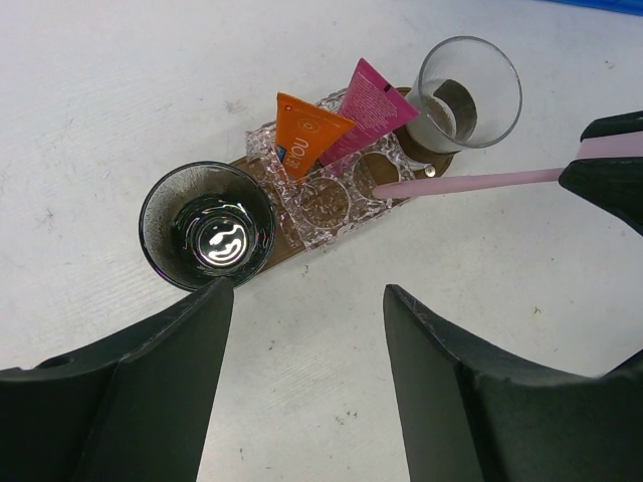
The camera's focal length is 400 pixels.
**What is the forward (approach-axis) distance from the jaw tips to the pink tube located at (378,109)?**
5.5 in along the approach axis.

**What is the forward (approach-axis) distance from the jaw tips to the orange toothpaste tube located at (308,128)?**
4.9 in along the approach axis.

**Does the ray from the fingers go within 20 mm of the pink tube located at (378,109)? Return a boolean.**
False

